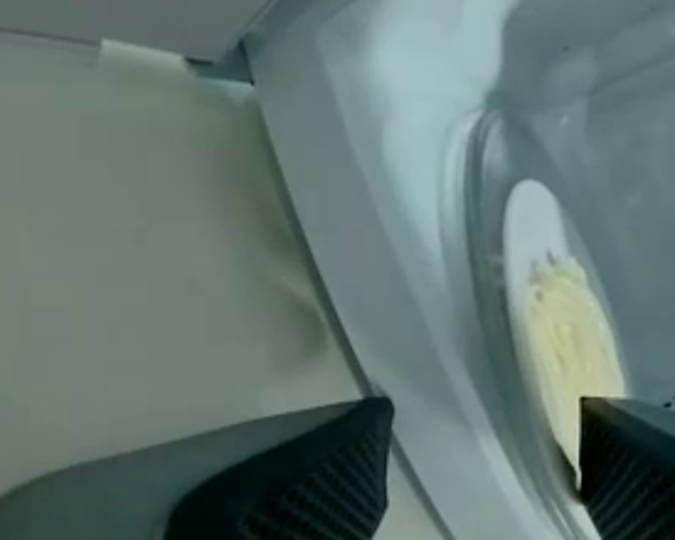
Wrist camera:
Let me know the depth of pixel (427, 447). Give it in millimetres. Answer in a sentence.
Pixel (427, 447) appears at a camera distance of 106 mm.
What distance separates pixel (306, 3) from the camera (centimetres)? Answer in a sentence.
Looking through the camera, pixel (306, 3) is about 8.8 cm away.
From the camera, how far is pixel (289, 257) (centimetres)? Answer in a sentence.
The estimated depth of pixel (289, 257) from the camera is 13.1 cm.
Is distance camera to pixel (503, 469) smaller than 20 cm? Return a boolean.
true
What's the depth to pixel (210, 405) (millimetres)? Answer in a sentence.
Pixel (210, 405) lies at roughly 104 mm from the camera.
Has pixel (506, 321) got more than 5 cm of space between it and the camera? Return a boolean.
true
